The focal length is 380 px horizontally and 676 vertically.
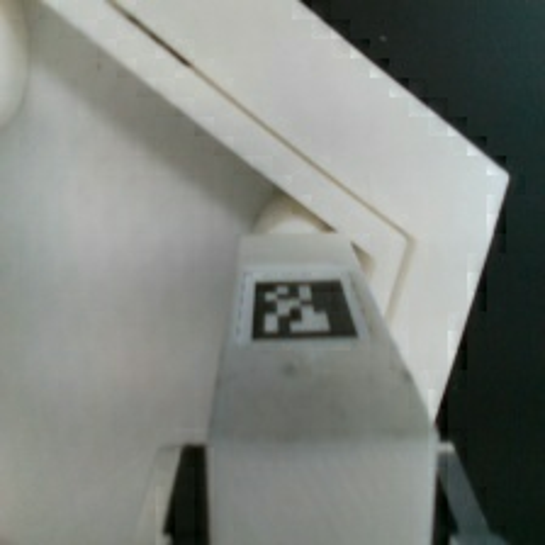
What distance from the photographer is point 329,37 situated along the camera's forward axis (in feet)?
0.343

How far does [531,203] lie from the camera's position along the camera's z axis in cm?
13.9

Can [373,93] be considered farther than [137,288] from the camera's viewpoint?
No

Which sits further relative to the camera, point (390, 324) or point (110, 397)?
point (110, 397)

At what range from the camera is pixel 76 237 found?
140 mm

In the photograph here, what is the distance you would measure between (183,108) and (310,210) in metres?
0.040

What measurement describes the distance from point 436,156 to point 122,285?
11.0 centimetres

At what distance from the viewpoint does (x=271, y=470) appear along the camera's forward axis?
0.057 metres

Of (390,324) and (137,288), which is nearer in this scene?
(390,324)

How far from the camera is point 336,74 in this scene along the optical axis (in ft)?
0.347

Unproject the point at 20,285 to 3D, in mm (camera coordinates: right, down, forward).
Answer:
(-95, 4, 143)

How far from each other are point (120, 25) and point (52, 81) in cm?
4.4

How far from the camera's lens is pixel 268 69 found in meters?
0.106

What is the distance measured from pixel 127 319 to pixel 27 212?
0.134ft

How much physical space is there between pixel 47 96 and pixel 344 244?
0.106 meters

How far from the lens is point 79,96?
0.437 ft

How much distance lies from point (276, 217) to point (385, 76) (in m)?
0.040

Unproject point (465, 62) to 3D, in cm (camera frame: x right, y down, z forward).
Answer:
(6.5, -4.0, 13.2)

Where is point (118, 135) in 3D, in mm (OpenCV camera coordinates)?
(-55, -26, 135)

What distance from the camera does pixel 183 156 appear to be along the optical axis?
136mm

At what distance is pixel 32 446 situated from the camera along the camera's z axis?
15.3 cm
